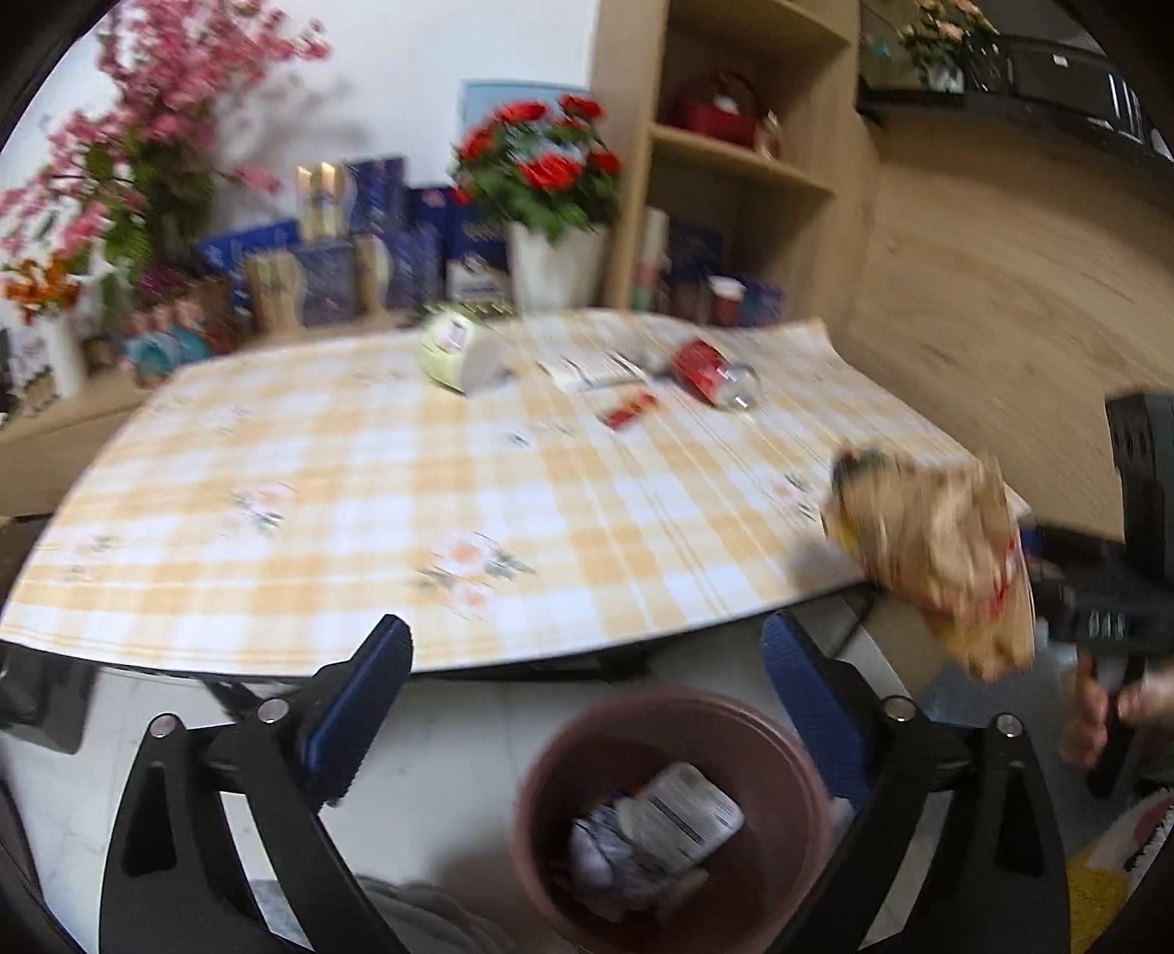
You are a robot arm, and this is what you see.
Physically, the crushed red can near column 703, row 369 is about 11.0 cm in length.
